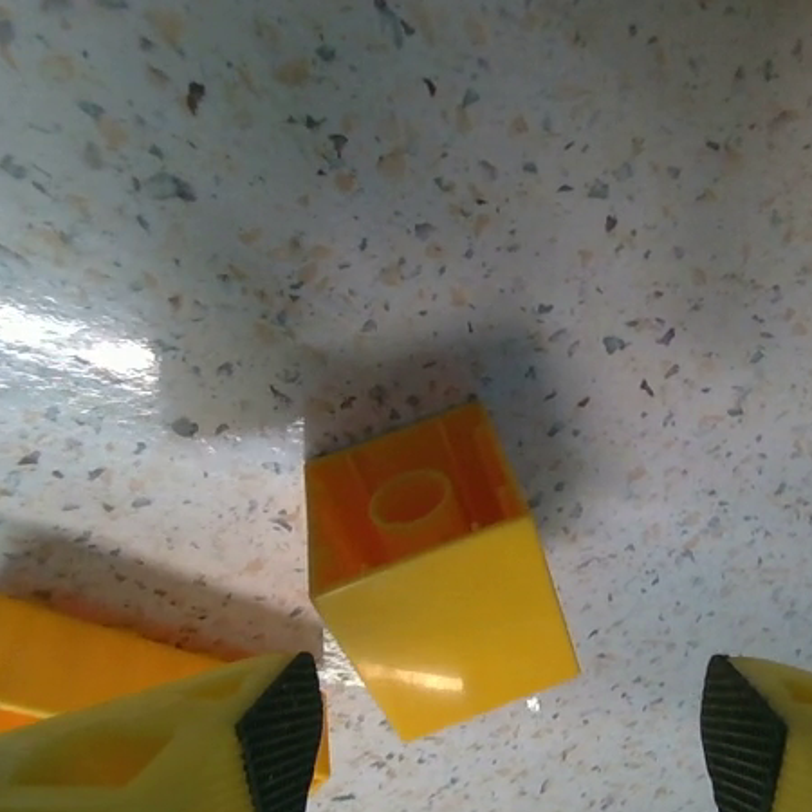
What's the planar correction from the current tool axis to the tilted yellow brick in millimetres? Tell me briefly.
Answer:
Approximately 10 millimetres to the left and 11 millimetres up.
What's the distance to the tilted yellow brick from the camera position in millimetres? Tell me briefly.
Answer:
The tilted yellow brick sits about 96 millimetres away.
